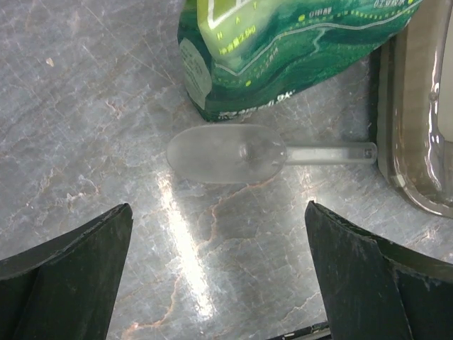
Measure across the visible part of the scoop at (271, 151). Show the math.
Physical size: about 5.3 cm
Opposite edges: (271, 130), (271, 177)
Size in pixels = 177 - 130 = 47 px
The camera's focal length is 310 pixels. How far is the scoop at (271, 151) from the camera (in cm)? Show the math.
Depth = focal length * physical size / size in pixels = 310 * 5.3 / 47 = 35.0 cm
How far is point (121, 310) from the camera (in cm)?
35.0
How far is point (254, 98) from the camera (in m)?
0.269
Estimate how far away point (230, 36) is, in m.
0.174
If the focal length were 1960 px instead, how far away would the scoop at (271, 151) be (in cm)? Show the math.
Depth = focal length * physical size / size in pixels = 1960 * 5.3 / 47 = 221.0 cm
